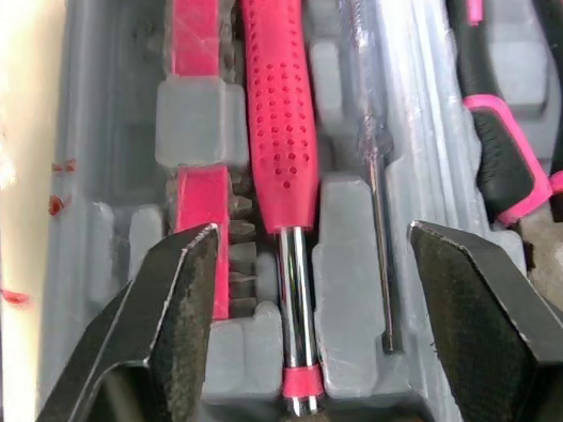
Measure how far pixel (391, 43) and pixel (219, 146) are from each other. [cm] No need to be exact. Around 7 cm, point to point.
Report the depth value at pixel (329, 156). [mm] 134 mm or so.
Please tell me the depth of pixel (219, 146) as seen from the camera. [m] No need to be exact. Pixel (219, 146) sits about 0.13 m away.
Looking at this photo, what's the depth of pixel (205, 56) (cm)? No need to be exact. That's 14 cm.
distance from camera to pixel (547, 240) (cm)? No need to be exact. It's 13 cm away.
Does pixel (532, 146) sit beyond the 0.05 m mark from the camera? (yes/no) Yes
